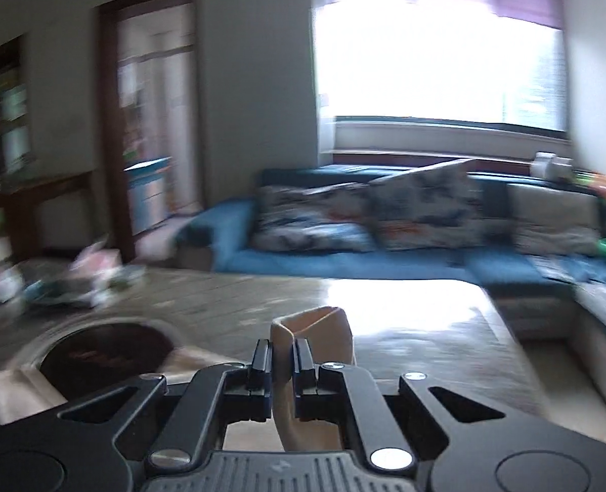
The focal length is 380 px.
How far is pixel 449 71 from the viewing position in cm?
259.8

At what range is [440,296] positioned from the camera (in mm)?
671

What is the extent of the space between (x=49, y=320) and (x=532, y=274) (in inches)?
72.48

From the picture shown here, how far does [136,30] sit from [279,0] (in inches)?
99.92

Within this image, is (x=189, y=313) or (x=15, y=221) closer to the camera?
(x=189, y=313)

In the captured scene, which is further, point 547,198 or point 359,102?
point 359,102

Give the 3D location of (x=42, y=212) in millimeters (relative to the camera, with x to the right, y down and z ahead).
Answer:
(-2020, -282, 2396)

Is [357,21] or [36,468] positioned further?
[357,21]

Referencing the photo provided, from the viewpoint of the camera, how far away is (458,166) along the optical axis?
77.26 inches

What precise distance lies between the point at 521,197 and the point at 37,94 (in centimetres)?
361.9

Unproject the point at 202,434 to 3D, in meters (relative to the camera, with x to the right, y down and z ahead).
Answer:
(-0.019, 0.036, 0.063)

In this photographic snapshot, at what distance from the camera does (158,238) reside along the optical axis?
10.717 ft

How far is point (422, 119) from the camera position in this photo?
274.2 centimetres

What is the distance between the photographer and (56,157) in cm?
247.0

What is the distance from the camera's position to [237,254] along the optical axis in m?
1.83

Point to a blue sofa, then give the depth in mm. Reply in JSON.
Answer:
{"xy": [415, 264], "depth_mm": 1723}

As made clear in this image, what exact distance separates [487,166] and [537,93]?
999mm

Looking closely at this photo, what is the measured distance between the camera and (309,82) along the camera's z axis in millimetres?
2127
